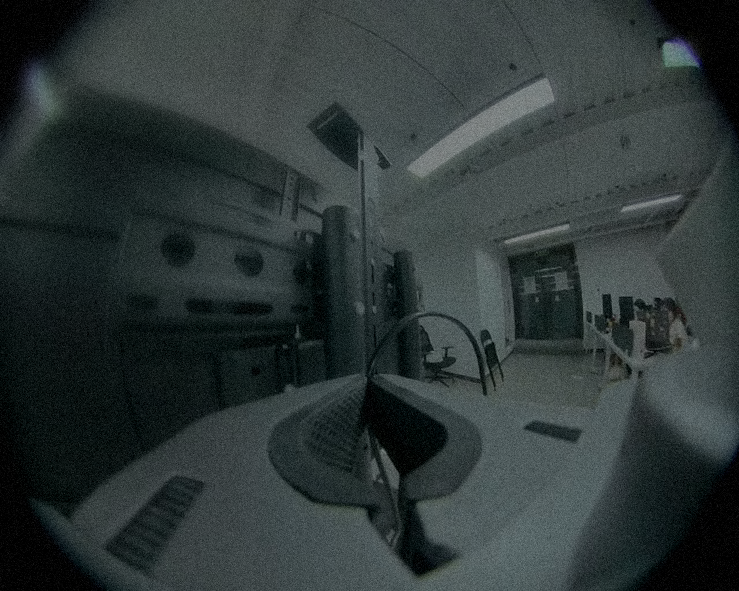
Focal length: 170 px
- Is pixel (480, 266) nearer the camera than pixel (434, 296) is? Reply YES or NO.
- YES
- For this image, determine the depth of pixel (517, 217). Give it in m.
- roughly 2.55 meters
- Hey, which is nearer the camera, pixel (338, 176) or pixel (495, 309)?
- pixel (338, 176)
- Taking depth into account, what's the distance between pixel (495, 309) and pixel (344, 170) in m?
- roughly 3.91 meters
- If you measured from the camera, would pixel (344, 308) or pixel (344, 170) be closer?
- pixel (344, 308)
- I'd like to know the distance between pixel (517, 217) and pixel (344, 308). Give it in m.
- roughly 3.97 meters
